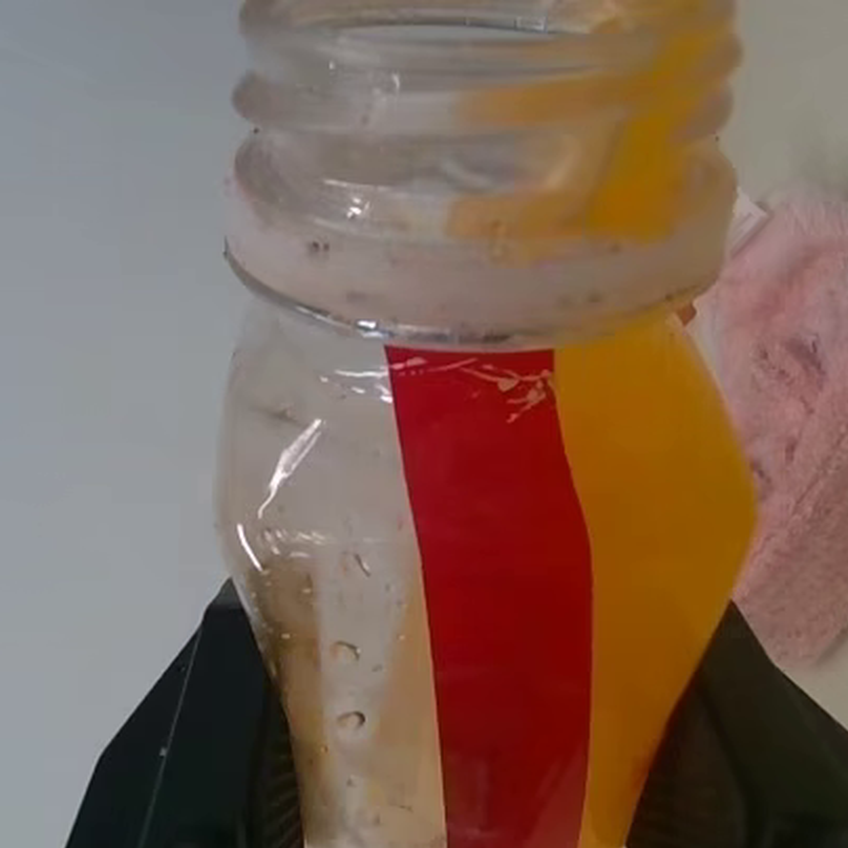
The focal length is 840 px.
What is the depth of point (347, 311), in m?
0.062
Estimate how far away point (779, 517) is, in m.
0.289
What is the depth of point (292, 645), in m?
0.069
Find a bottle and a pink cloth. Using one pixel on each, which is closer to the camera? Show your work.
Bottle: at (485, 513), depth ≈ 5.8 cm
Pink cloth: at (796, 315), depth ≈ 33.3 cm
Compare the depths: 5.8 < 33.3
Closer: bottle
